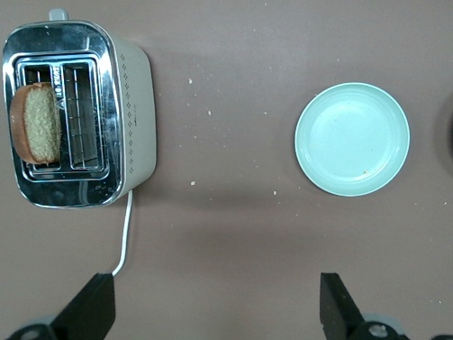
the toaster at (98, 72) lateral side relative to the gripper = left
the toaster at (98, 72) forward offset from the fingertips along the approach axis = 11.7 in
